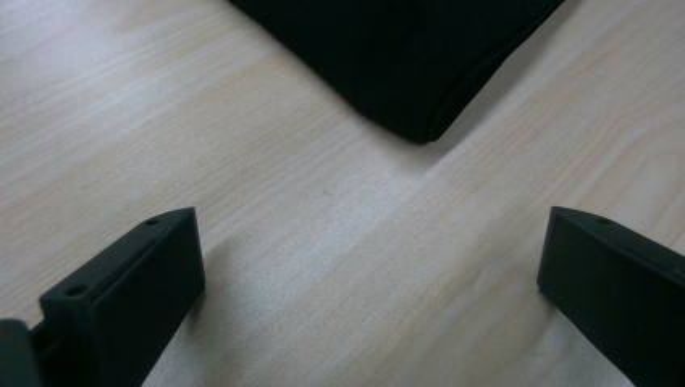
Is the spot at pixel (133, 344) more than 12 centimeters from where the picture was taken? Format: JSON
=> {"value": false}
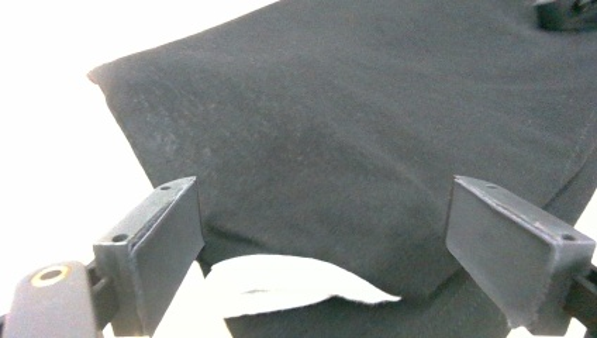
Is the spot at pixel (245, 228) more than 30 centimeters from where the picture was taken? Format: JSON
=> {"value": false}
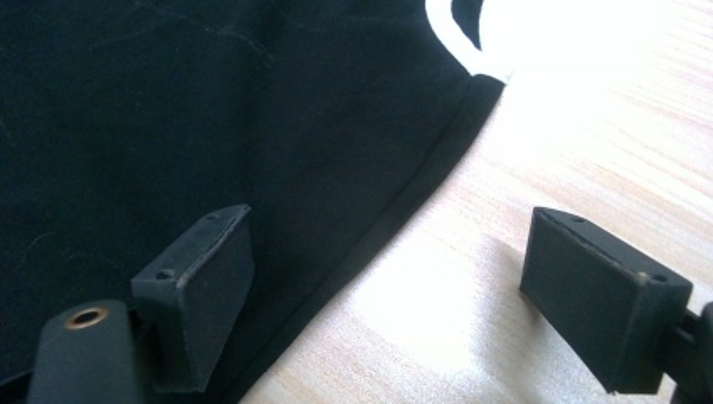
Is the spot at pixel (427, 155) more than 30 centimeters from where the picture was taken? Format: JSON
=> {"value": false}
